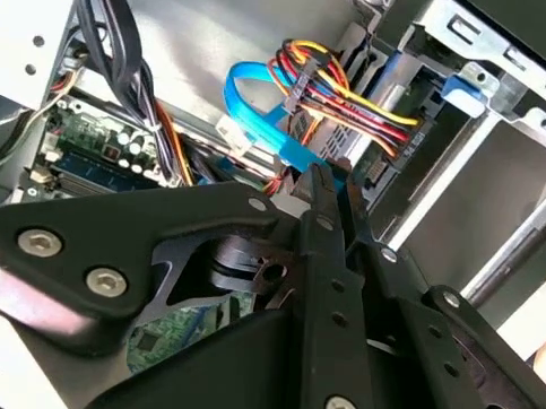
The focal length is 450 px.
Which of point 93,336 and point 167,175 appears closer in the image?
point 93,336

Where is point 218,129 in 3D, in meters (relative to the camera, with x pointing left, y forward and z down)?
(0.033, 0.283, -0.046)

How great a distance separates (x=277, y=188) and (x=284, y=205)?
14.7cm

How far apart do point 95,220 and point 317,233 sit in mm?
55

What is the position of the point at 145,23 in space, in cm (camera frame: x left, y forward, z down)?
(8.3, 30.3, -11.9)

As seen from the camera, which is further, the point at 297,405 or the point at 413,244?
the point at 413,244

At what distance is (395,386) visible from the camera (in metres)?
0.083

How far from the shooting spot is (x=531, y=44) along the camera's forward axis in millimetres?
147

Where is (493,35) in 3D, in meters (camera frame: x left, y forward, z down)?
(-0.075, 0.150, -0.057)

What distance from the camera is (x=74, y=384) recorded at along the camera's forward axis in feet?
0.217

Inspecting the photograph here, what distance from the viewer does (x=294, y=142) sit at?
0.180 m

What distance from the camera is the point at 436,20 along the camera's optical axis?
148mm

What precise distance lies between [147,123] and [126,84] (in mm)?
32

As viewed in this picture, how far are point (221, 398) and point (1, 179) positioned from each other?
0.337 m

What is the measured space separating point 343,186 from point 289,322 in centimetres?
8.2

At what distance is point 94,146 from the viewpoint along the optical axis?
32.1 cm

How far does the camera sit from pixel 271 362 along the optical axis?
0.254ft

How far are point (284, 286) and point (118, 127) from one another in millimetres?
250

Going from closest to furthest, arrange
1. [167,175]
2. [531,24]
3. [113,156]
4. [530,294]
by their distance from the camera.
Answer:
[531,24] < [530,294] < [167,175] < [113,156]

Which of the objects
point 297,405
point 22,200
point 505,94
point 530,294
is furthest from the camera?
point 22,200

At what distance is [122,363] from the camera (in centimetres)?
7.3

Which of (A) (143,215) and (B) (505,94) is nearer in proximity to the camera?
(A) (143,215)

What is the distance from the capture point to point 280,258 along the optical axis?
0.116m
